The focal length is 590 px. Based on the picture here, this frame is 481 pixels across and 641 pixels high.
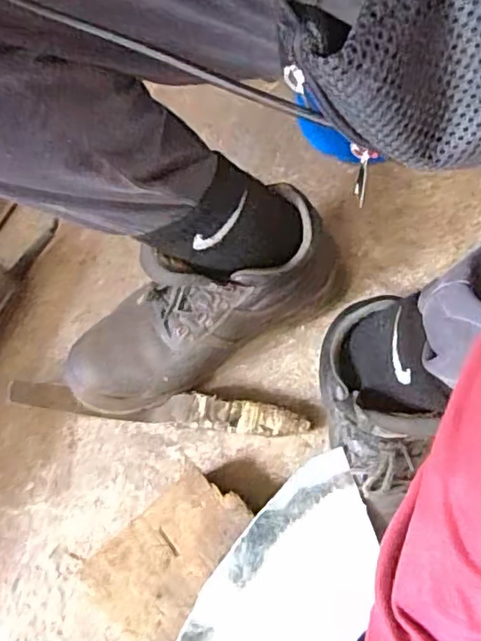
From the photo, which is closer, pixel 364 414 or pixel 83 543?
pixel 364 414

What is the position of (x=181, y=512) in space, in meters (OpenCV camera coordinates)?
(-0.056, 0.183, 0.551)

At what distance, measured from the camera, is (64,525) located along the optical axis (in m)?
0.598

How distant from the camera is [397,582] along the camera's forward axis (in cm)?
27.1

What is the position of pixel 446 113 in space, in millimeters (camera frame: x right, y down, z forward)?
(82, -82, 236)

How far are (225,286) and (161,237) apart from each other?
67 mm

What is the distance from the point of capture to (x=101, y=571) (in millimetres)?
544

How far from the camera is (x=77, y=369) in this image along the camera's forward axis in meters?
0.582

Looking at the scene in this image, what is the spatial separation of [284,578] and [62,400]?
290 mm

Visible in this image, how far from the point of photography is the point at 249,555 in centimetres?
49.8

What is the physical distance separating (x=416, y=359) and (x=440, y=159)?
0.225 metres

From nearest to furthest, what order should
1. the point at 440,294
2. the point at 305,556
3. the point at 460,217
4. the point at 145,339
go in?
the point at 440,294, the point at 305,556, the point at 145,339, the point at 460,217

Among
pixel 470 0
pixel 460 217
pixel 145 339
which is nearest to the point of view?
pixel 470 0

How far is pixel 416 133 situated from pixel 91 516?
0.505 m

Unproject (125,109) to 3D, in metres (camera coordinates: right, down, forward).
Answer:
(-0.076, -0.141, 0.426)

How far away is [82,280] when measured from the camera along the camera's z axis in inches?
27.27

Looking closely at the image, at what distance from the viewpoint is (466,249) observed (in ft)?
2.229

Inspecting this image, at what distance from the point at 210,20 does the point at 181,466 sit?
1.314 ft

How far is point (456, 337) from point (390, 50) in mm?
209

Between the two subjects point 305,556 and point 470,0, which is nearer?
point 470,0

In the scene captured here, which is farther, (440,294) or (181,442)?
(181,442)

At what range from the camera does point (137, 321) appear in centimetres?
59.5

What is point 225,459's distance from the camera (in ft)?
1.974
